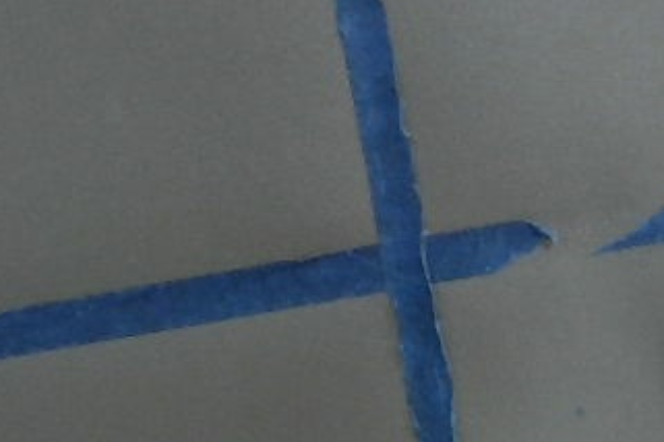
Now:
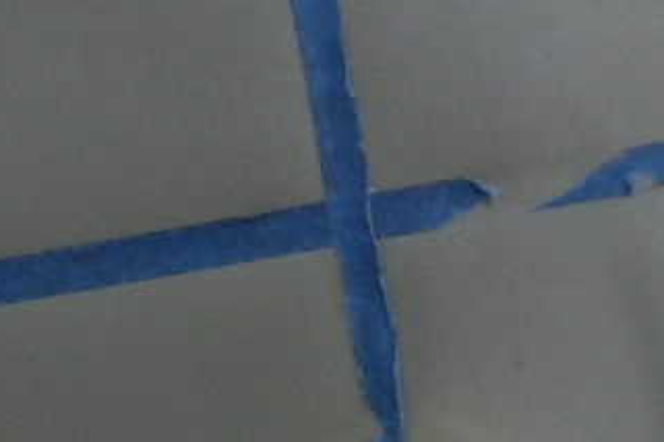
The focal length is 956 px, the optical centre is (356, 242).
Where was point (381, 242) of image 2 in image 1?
[437, 286]
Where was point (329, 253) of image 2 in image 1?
[383, 297]
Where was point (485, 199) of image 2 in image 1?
[544, 242]
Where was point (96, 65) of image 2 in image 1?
[140, 103]
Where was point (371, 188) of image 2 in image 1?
[425, 231]
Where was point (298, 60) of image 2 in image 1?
[350, 99]
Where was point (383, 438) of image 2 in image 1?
out of view
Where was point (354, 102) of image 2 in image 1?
[408, 141]
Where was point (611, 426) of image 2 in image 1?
out of view
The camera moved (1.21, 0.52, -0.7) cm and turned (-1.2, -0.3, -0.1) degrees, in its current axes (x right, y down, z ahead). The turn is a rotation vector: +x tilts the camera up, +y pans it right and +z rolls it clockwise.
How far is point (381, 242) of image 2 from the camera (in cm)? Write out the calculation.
In image 1: (437, 286)
Lens distortion: small
Corrected for the turn = (437, 286) rotated by (1.2, 0.3, 0.1) degrees = (442, 266)
Disparity in x = 442 − 381 = 61 px
Pixels from centre = 442 − 356 = 86 px
Depth = (focal length × move right − pixels from centre × move ahead) / disparity = (956 × 1.21 − 86 × (-0.7)) / 61 = (1156.76 − (-60.2)) / 61 = 1216.96 / 61 = 20.0 cm
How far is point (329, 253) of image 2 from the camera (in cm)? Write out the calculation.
In image 1: (383, 297)
Lens distortion: small
Corrected for the turn = (383, 297) rotated by (1.2, 0.3, 0.1) degrees = (388, 277)
Disparity in x = 388 − 329 = 59 px
Pixels from centre = 388 − 356 = 32 px
Depth = (focal length × move right − pixels from centre × move ahead) / disparity = (956 × 1.21 − 32 × (-0.7)) / 59 = (1156.76 − (-22.4)) / 59 = 1179.16 / 59 = 20.0 cm
